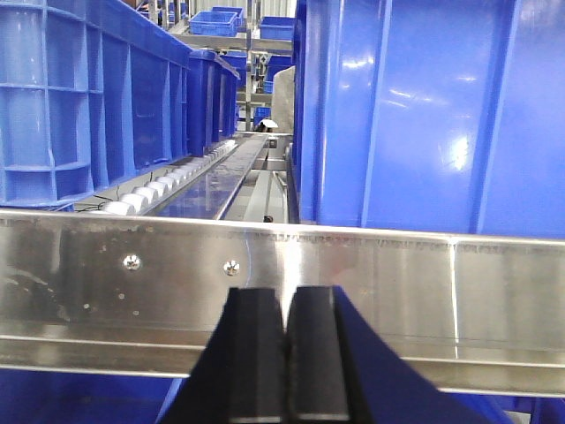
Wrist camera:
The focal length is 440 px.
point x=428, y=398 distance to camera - 7.0 cm
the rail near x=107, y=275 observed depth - 25.6 cm
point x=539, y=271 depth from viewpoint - 26.0 cm
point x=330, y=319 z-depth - 9.9 cm
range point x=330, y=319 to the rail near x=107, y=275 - 19.4 cm
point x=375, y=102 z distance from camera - 25.9 cm
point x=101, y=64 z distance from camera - 34.6 cm
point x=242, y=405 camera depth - 7.3 cm
